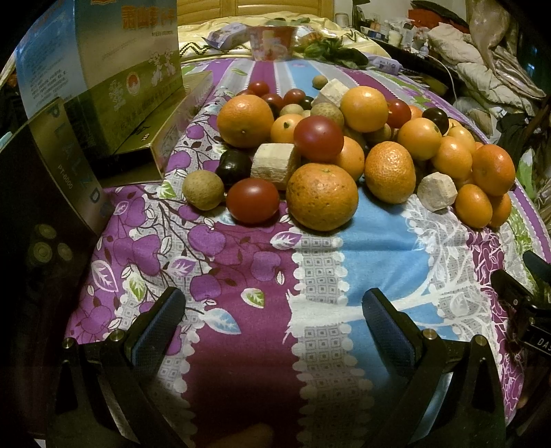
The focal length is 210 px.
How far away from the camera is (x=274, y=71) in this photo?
32.8cm

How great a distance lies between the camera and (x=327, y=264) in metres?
0.111

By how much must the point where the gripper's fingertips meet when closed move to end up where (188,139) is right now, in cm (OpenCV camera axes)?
(-6.7, -10.5, 1.4)

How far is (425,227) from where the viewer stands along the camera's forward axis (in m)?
0.123

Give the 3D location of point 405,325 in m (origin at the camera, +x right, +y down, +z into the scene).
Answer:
(0.050, 0.037, 0.065)

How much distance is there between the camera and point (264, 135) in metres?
0.148

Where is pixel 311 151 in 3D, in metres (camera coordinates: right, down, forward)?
(0.020, -0.043, 0.110)

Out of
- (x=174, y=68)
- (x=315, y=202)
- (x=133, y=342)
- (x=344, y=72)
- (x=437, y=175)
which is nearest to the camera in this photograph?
(x=133, y=342)

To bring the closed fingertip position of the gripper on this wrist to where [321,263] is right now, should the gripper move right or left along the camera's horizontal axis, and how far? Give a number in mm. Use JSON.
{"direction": "right", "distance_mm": 25}

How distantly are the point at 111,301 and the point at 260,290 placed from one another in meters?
0.088

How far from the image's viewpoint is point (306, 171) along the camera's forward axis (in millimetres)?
109

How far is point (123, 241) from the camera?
0.108 m

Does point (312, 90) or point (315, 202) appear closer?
point (315, 202)

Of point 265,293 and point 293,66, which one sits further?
point 293,66

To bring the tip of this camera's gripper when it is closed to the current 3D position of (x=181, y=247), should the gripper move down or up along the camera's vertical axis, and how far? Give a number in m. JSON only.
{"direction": "up", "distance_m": 0.025}

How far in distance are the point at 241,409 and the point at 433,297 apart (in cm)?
11.7

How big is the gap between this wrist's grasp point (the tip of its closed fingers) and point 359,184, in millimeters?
93

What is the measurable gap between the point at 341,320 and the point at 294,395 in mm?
41

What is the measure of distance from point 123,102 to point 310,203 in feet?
0.494

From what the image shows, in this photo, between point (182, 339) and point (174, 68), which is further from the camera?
point (174, 68)

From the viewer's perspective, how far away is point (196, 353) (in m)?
0.078

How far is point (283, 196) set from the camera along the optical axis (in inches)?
5.31

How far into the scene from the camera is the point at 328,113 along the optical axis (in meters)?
0.127

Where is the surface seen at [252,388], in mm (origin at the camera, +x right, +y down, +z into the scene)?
(-9, 65, 69)

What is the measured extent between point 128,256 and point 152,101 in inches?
5.52

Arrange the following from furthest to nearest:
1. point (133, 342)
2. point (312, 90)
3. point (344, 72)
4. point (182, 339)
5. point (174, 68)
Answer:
point (344, 72)
point (312, 90)
point (174, 68)
point (182, 339)
point (133, 342)

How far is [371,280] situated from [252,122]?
12.9cm
